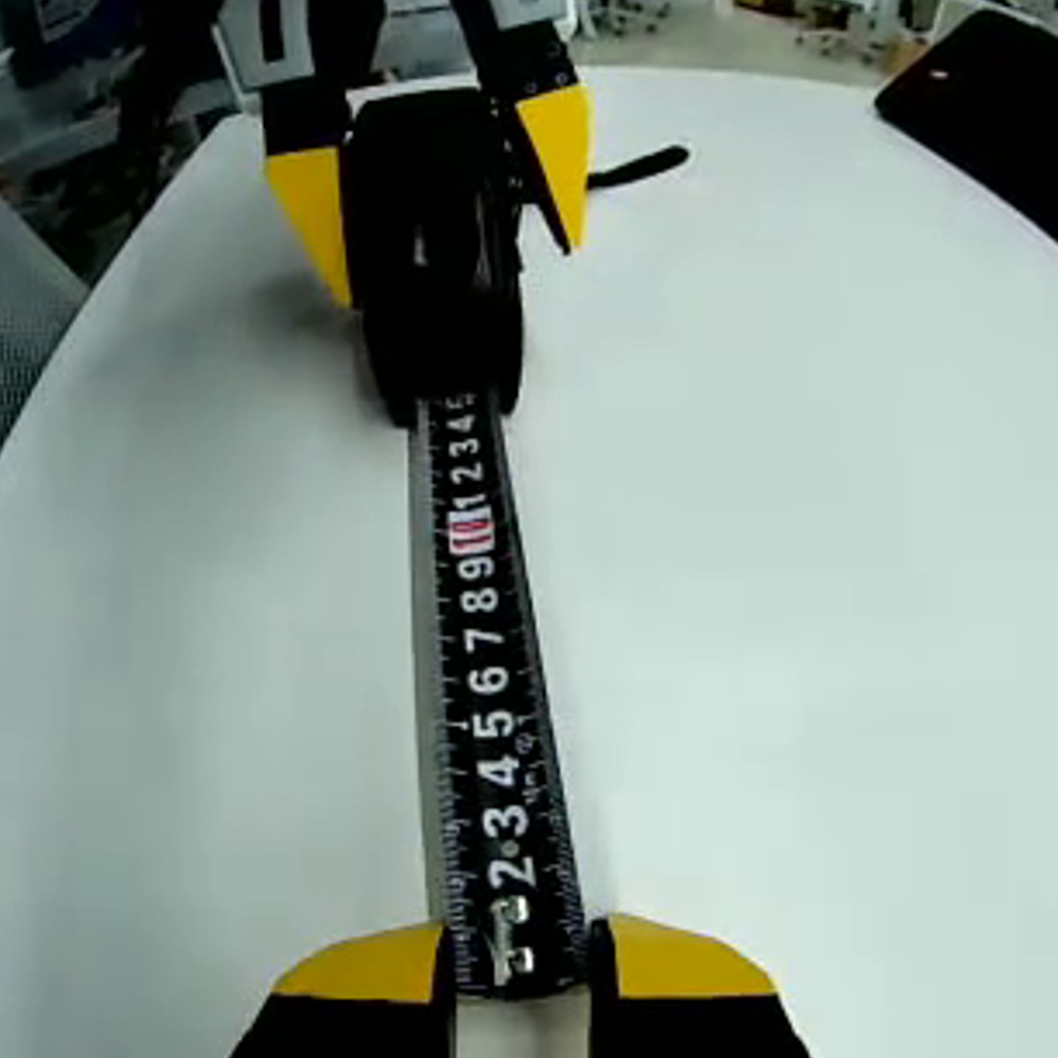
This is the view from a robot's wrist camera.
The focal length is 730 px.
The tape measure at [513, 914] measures 2.3 cm across.
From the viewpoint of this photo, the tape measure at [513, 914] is 11.4 cm away.
